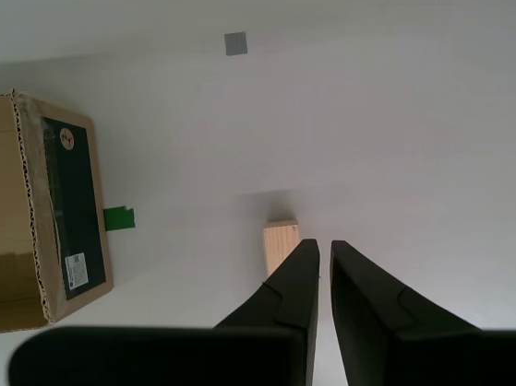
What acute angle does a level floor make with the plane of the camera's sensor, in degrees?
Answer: 5°.
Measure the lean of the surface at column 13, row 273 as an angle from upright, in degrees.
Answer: 87°.
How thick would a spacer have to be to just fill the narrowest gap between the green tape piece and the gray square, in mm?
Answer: 207 millimetres.
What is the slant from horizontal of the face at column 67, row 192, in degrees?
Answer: 88°.
